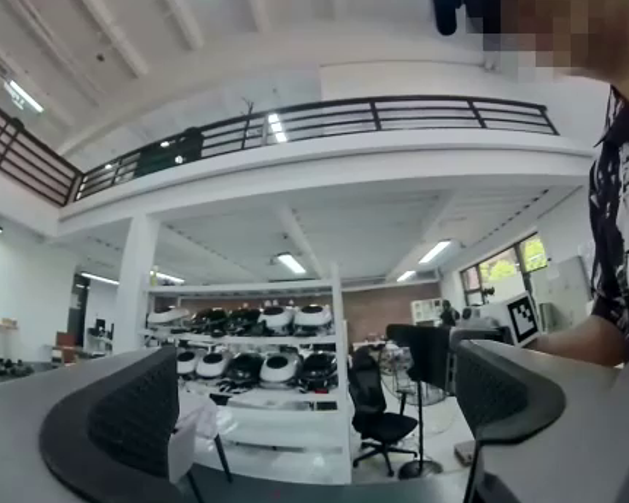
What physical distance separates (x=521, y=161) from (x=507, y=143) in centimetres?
25.6

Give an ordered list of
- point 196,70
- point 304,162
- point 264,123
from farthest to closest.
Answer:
point 196,70, point 264,123, point 304,162

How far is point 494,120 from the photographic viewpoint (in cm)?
203.1

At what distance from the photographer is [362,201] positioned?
2.694 m

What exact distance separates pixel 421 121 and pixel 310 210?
1.765m

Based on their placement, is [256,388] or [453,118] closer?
[256,388]

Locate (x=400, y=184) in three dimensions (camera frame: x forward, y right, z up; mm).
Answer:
(1884, 787, 613)

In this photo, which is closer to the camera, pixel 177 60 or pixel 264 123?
pixel 264 123

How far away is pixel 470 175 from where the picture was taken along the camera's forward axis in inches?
67.71

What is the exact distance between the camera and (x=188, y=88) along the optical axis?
305.9cm

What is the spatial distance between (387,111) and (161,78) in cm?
473.9

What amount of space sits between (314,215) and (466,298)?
590.6 centimetres

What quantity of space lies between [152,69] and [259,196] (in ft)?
17.036

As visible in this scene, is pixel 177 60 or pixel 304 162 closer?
pixel 304 162

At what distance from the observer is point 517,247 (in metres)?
3.482

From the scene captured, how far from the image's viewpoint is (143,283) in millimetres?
2059

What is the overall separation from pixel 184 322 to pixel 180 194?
135.9cm

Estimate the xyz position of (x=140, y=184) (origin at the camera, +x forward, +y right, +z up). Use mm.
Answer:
(2175, -2065, 775)

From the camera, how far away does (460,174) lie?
1.714m

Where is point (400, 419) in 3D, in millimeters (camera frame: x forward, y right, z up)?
(1960, 902, -1808)

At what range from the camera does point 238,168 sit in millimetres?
2007

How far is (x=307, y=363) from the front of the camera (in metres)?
1.768

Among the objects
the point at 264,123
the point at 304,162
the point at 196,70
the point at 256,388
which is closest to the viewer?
the point at 256,388
